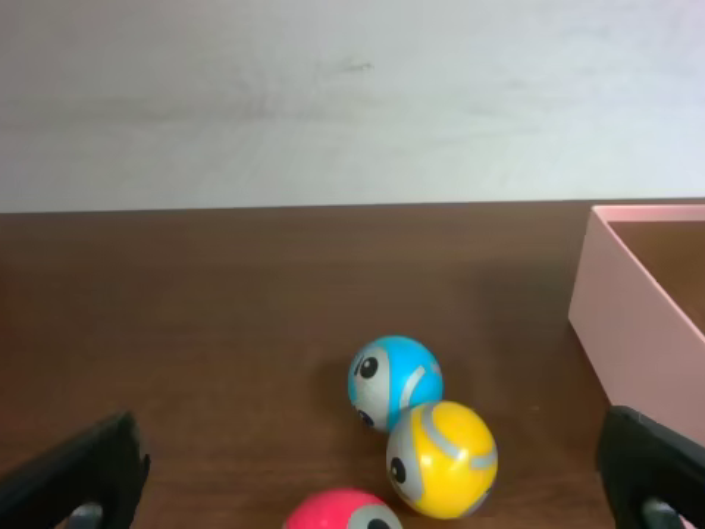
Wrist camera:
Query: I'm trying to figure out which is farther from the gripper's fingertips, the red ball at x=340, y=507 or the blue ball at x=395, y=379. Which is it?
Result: the blue ball
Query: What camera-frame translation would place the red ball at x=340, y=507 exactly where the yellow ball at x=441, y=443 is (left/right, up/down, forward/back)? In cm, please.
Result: right by 4.7 centimeters, up by 1.7 centimeters, forward by 2.9 centimeters
